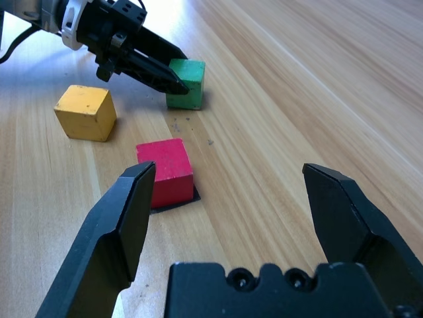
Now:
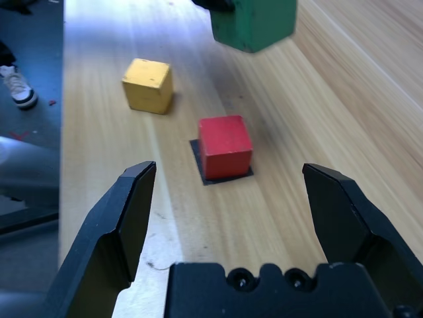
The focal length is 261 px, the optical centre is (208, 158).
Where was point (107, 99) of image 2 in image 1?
[43, 129]
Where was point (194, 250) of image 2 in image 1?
[135, 291]
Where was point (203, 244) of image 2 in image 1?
[144, 282]
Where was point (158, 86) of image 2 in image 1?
[94, 113]
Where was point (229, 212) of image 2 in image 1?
[174, 243]
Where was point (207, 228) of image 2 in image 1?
[149, 263]
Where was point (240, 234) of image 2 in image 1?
hidden
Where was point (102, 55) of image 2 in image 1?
[41, 82]
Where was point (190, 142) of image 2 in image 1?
hidden
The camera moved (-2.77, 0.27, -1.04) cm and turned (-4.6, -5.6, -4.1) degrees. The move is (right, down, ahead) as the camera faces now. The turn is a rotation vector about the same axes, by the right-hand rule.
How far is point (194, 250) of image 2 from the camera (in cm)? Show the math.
Match in image 1: (135, 291)
Lens distortion: small
Corrected for the turn = (135, 291) rotated by (4.6, 5.6, 4.1) degrees = (156, 259)
Disparity in x = 156 - 194 = -38 px
Pixels from centre = 156 - 208 = -52 px
Depth = (focal length * move right - pixels from centre * move ahead) / disparity = (261 * (-2.77) - (-52) * (-1.04)) / (-38) = (-722.97 - 54.08) / (-38) = -777.05 / (-38) = 20.4 cm
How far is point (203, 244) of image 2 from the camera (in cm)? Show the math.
Match in image 1: (144, 282)
Lens distortion: small
Corrected for the turn = (144, 282) rotated by (4.6, 5.6, 4.1) degrees = (165, 251)
Disparity in x = 165 - 203 = -38 px
Pixels from centre = 165 - 208 = -43 px
Depth = (focal length * move right - pixels from centre * move ahead) / disparity = (261 * (-2.77) - (-43) * (-1.04)) / (-38) = (-722.97 - 44.72) / (-38) = -767.69 / (-38) = 20.2 cm
